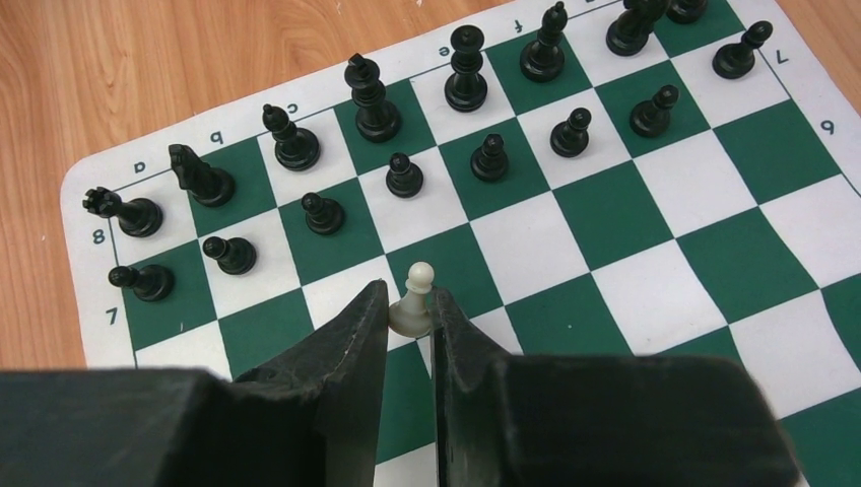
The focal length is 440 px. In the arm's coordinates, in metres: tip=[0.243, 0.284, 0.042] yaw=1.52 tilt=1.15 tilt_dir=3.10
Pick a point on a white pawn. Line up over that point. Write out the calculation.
White pawn: at (413, 301)
Where the gripper would land: (408, 293)
Offset right in the image ≈ 0.002 m
Offset up in the image ≈ -0.004 m
Image right, in the arm's axes = (cos(yaw), sin(yaw)) = (cos(1.52), sin(1.52)) = (0.051, 0.999)
Image up, in the arm's axes = (-sin(yaw), cos(yaw)) = (-0.999, 0.051)
Move = offset right × image right + offset up × image up = 0.002 × (0.051, 0.999) + (-0.004) × (-0.999, 0.051) = (0.004, 0.002) m
New position = tip + move = (0.243, 0.284) + (0.004, 0.002) = (0.247, 0.286) m
Distance to move = √(0.004² + 0.002²) = 0.004 m
Lined up to begin with (within 0.02 m)? 0.004 < 0.02, so yes
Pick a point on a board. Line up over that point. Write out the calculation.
Board: at (660, 218)
Where the gripper would land: (408, 293)
Offset right in the image ≈ 0.100 m
Offset up in the image ≈ 0.033 m
Image right, in the arm's axes = (cos(yaw), sin(yaw)) = (cos(1.52), sin(1.52)) = (0.051, 0.999)
Image up, in the arm's axes = (-sin(yaw), cos(yaw)) = (-0.999, 0.051)
Move = offset right × image right + offset up × image up = 0.100 × (0.051, 0.999) + 0.033 × (-0.999, 0.051) = (-0.028, 0.102) m
New position = tip + move = (0.243, 0.284) + (-0.028, 0.102) = (0.215, 0.386) m
Distance to move = √((-0.028)² + 0.102²) = 0.106 m
Lined up to begin with (within 0.02 m)? 0.106 ≥ 0.02, so no
